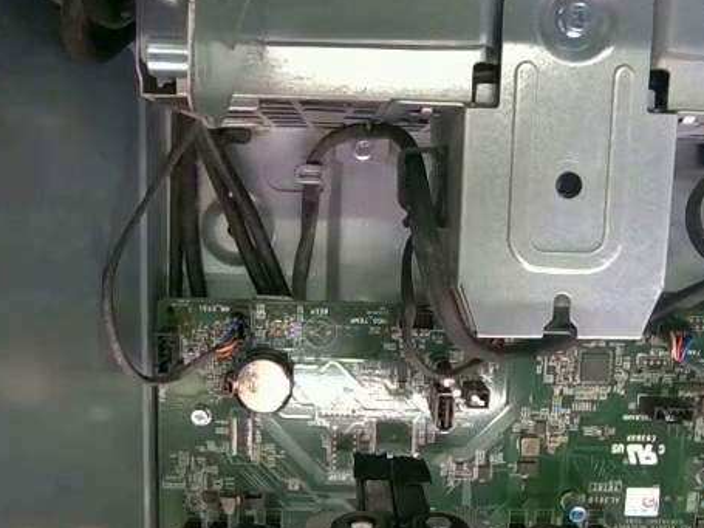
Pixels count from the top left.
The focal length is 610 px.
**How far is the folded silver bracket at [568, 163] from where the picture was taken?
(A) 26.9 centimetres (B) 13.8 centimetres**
B

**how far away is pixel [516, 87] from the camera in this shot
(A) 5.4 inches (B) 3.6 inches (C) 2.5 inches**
A

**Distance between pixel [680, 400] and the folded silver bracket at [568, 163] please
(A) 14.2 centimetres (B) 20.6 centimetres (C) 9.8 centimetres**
A

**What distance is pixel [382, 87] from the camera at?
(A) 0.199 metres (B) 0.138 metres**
B

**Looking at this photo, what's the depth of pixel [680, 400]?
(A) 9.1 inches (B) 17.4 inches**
A

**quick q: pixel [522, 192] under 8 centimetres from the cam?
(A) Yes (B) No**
B

